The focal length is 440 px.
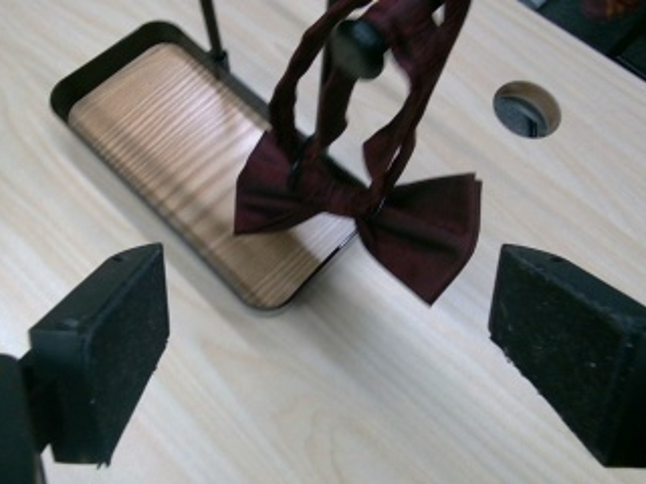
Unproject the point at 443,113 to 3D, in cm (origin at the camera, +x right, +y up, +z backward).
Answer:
(8.6, 9.2, -32.2)

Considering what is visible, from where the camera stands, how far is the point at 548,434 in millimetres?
254

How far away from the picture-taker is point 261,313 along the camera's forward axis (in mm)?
259

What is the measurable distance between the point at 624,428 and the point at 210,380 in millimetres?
211

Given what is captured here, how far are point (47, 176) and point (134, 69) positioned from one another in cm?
9.4

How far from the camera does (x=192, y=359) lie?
0.807ft

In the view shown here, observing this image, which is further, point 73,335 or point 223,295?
point 223,295

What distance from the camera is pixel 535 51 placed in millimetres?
351

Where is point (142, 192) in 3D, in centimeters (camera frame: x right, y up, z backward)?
(-10.8, 3.0, -25.4)

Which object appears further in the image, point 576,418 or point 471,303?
point 471,303

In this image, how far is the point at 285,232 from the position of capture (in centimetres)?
26.9

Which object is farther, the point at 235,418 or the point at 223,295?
the point at 223,295

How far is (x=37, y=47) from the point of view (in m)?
0.304

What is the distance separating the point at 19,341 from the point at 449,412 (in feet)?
0.816

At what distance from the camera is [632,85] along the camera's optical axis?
0.348m

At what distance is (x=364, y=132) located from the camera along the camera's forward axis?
1.014 feet

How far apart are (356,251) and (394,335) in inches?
2.22
